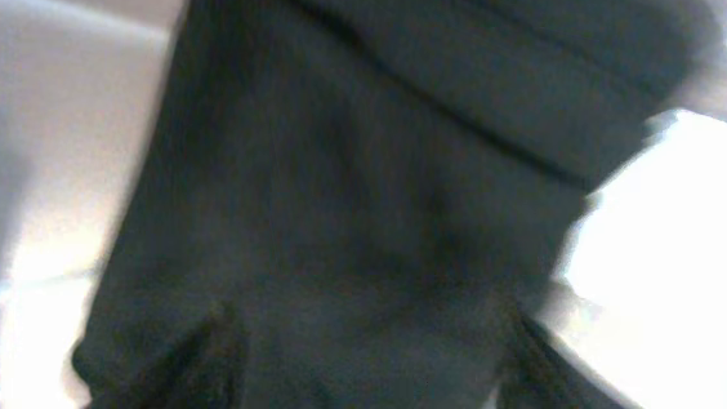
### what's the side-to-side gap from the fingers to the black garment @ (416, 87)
Maybe 2.5 centimetres to the right.

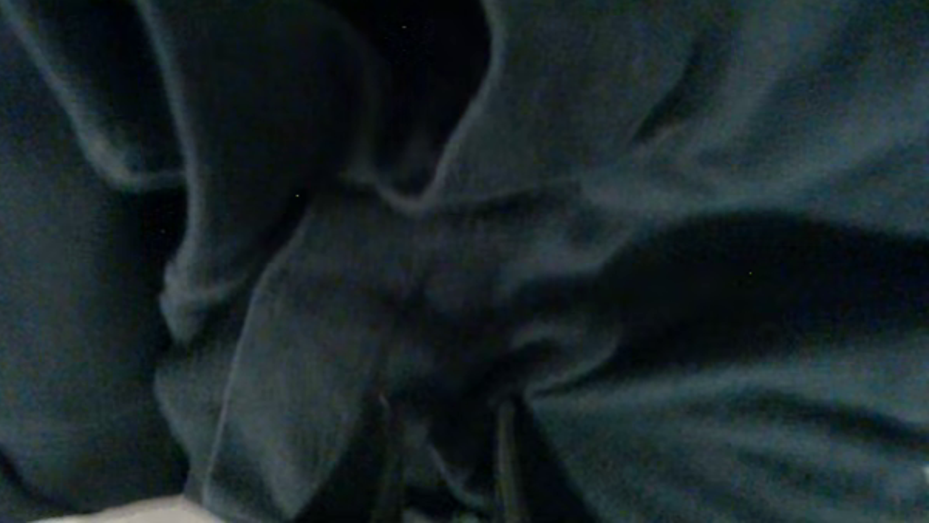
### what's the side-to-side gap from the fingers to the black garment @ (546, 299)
Maybe 2.7 centimetres to the right.

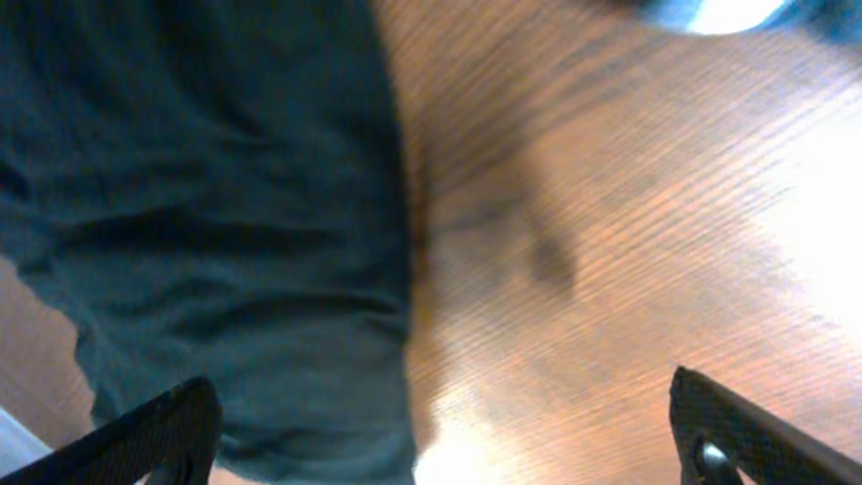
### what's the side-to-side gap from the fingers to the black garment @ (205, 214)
Maybe 7.5 centimetres to the left.

